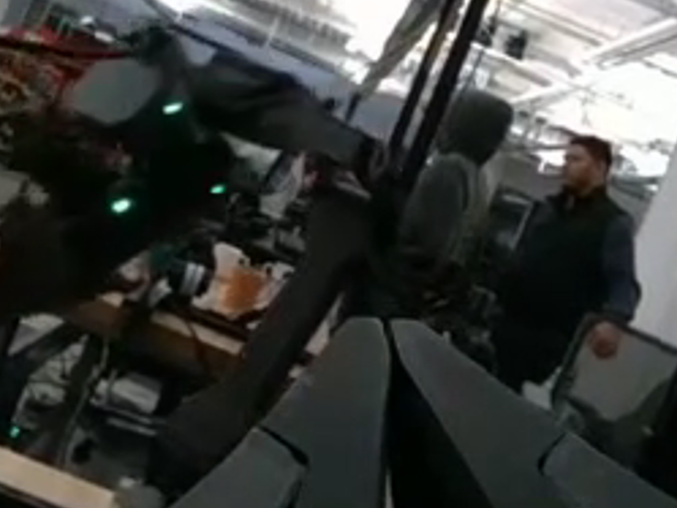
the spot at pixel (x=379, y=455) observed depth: 0.07 metres
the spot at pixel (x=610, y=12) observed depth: 4.88 metres
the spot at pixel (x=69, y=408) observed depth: 2.69 metres
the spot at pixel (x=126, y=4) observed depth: 5.39 metres
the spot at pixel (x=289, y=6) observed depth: 5.30 metres
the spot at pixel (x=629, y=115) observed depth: 5.02 metres
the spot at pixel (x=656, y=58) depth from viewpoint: 4.90 metres
